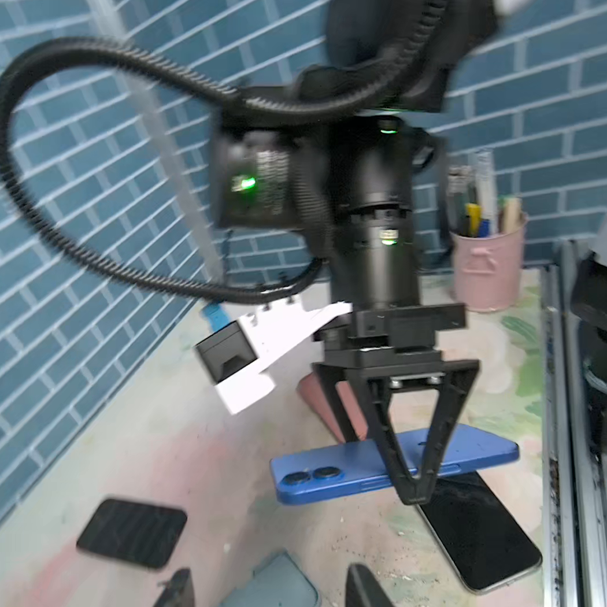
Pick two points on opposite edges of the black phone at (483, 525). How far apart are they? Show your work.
Actual span: about 7.5 cm
Endpoints: (445, 553), (506, 509)
Apparent span = sqrt((506 - 445)^2 + (553 - 509)^2) = 75 px
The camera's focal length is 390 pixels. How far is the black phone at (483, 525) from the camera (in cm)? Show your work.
Depth = focal length * actual span / apparent span = 390 * 7.5 / 75 = 39.0 cm
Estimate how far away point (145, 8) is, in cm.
68.3
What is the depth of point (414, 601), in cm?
35.3
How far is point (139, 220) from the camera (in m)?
0.815
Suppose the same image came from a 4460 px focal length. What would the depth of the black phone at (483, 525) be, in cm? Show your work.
Depth = focal length * actual span / apparent span = 4460 * 7.5 / 75 = 446.0 cm
